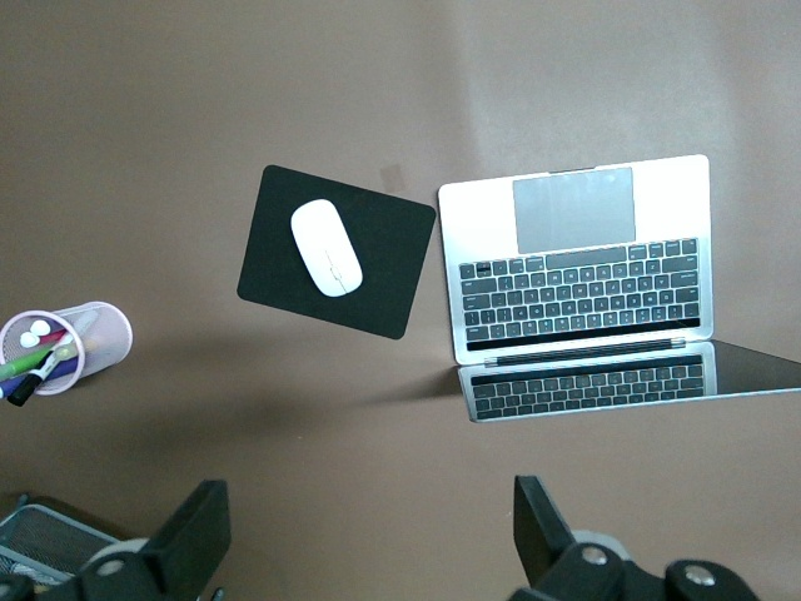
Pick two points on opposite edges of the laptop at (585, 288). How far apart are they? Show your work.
Actual span ≈ 30.1 cm
Edges: (450, 304), (711, 274)
Apparent span = √((711 − 450)² + (304 − 274)²) = 263 px
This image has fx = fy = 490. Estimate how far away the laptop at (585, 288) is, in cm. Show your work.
Distance = focal length × actual span / apparent span = 490 × 30.1 / 263 = 56.1 cm
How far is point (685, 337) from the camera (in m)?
0.56
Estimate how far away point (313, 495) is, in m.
0.61
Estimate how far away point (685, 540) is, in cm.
60.1
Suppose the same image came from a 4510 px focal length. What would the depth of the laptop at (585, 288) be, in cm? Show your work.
Distance = focal length × actual span / apparent span = 4510 × 30.1 / 263 = 516.2 cm
